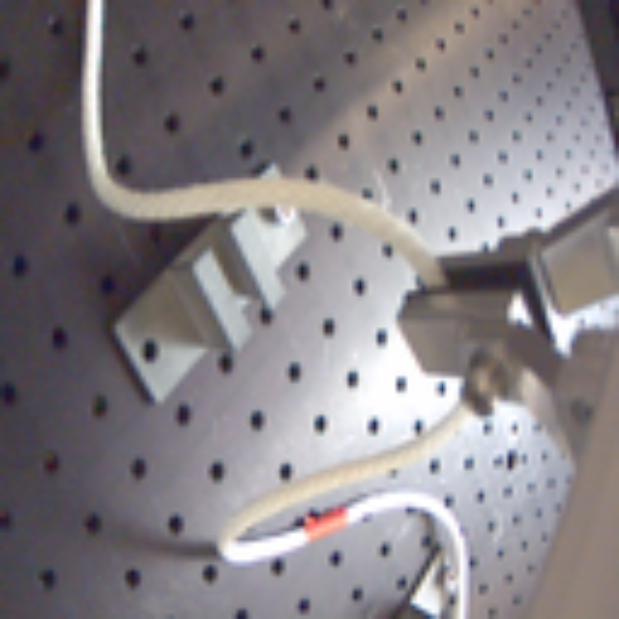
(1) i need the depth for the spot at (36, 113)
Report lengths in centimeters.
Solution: Approx. 16.0 cm.
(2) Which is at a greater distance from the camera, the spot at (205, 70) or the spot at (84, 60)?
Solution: The spot at (205, 70).
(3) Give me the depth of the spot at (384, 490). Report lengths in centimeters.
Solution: Approx. 26.3 cm.
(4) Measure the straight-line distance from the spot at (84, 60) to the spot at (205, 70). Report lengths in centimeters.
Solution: Approx. 5.2 cm.
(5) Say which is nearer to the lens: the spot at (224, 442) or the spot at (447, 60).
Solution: The spot at (224, 442).
